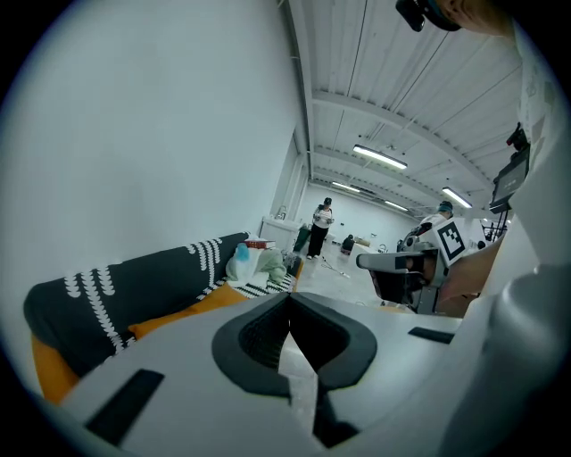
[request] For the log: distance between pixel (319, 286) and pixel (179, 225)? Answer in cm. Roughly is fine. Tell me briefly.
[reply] distance from pixel (319, 286) to pixel (179, 225) is roughly 204 centimeters
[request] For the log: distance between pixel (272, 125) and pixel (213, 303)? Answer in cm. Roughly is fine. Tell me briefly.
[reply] distance from pixel (272, 125) to pixel (213, 303) is roughly 160 centimeters
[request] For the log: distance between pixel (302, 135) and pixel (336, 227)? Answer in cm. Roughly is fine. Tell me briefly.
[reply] distance from pixel (302, 135) to pixel (336, 227) is roughly 321 centimeters
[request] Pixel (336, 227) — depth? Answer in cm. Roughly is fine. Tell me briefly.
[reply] In this image, the depth of pixel (336, 227) is roughly 459 centimeters.
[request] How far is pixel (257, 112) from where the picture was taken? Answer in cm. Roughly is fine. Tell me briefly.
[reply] The range from the camera to pixel (257, 112) is 91 centimeters.
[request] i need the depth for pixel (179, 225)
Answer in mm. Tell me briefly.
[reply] In this image, the depth of pixel (179, 225) is roughly 618 millimeters.
